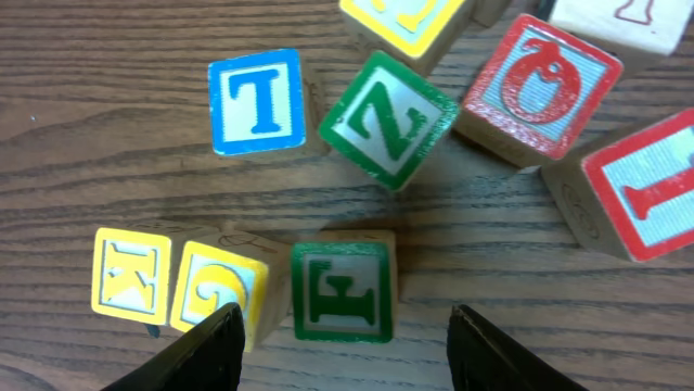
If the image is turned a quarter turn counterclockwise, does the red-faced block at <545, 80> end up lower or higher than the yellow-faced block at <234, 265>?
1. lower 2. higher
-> 2
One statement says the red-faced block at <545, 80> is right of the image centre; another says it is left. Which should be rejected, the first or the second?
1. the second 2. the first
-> 1
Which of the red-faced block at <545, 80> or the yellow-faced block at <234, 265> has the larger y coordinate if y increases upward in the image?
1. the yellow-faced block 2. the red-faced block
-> 2
